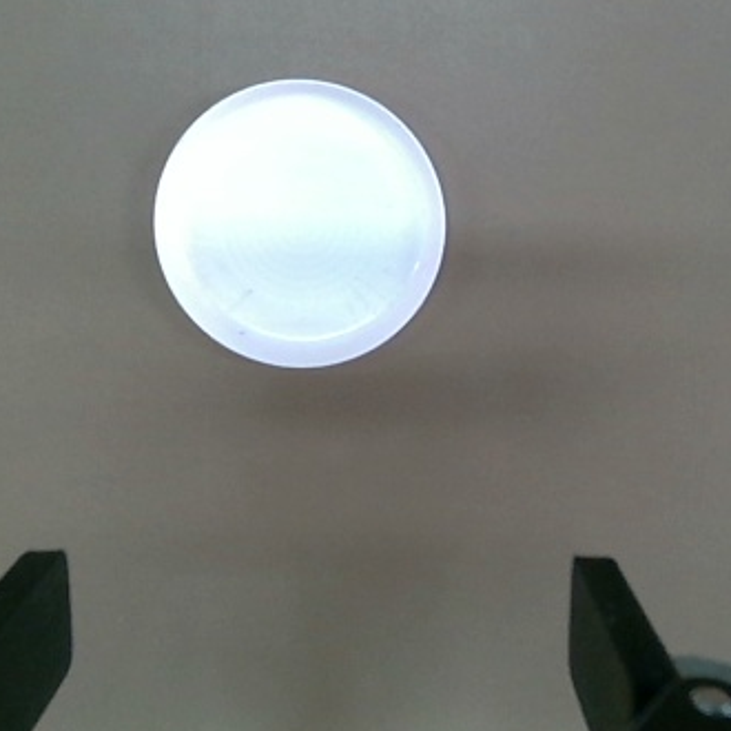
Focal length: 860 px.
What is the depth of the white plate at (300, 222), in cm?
54.9
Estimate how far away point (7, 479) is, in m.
0.59
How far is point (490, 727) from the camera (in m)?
0.63
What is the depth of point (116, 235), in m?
0.56
